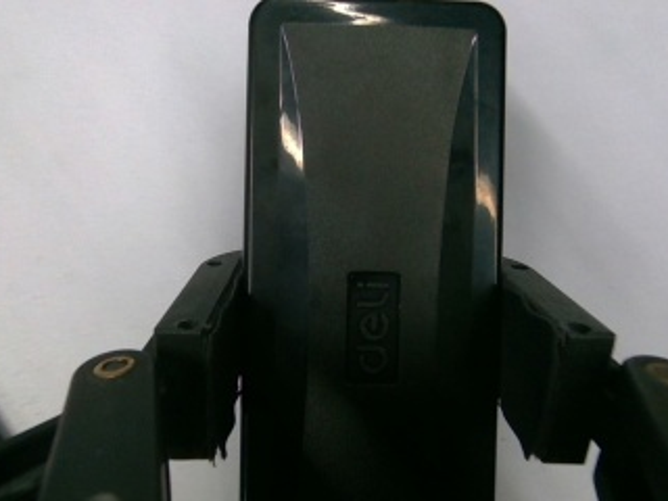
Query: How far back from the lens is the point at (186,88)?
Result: About 0.127 metres from the camera.
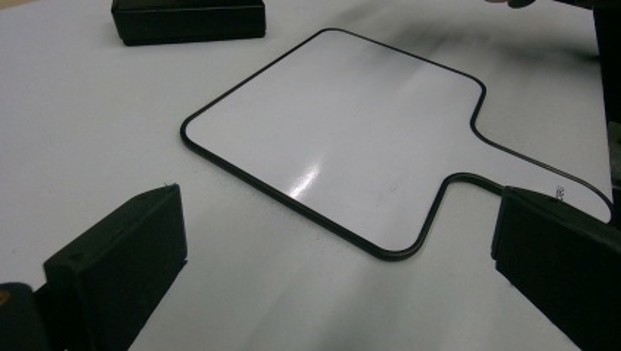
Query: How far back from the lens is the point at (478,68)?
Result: About 0.297 metres from the camera.
